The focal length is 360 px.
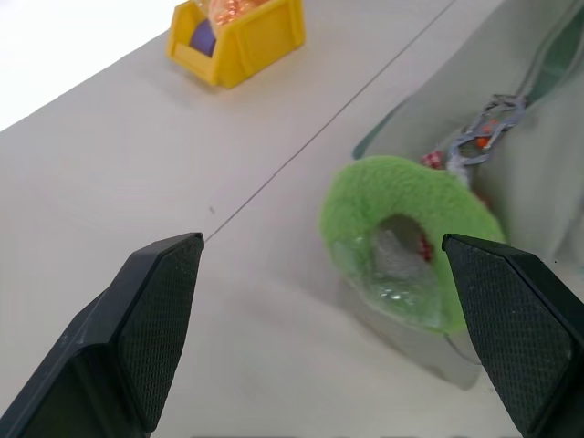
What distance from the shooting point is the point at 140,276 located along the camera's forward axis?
70mm

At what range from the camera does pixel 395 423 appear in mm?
206

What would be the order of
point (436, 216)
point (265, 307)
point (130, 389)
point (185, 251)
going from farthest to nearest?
point (265, 307), point (436, 216), point (185, 251), point (130, 389)

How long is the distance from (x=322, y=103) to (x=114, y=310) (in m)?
0.386

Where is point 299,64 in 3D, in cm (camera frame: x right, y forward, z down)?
(0.9, 47.1, -20.4)

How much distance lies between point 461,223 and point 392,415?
0.475 ft

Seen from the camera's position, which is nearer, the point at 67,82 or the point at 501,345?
the point at 501,345

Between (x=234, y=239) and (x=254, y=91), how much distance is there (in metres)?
0.223

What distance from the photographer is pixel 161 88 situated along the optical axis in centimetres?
48.5

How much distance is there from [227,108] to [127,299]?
1.320 feet

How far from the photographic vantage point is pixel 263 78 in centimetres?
46.1

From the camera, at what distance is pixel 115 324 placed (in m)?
0.060

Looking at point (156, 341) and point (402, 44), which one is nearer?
point (156, 341)

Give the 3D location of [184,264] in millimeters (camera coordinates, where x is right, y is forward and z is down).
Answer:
(-26, 87, 11)

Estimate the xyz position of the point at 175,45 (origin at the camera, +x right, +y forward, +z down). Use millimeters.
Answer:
(-155, 475, -233)

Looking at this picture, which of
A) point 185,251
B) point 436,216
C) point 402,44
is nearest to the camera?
point 185,251

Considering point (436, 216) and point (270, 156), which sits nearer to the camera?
point (436, 216)

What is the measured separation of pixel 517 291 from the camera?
0.070 metres

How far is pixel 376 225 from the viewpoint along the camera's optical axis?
14.2 cm

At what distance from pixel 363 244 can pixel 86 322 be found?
0.105 meters

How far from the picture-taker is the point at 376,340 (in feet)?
0.779

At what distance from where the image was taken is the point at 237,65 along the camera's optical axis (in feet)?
1.458

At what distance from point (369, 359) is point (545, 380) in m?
0.179
